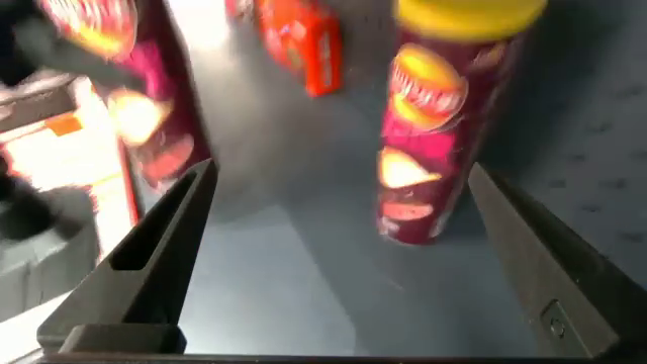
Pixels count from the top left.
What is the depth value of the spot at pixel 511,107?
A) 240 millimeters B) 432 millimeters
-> A)
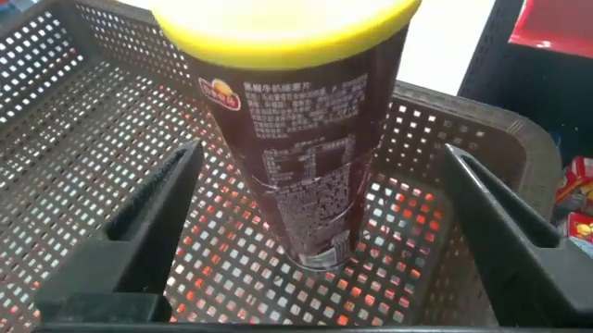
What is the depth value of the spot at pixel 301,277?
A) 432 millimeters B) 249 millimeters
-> B)
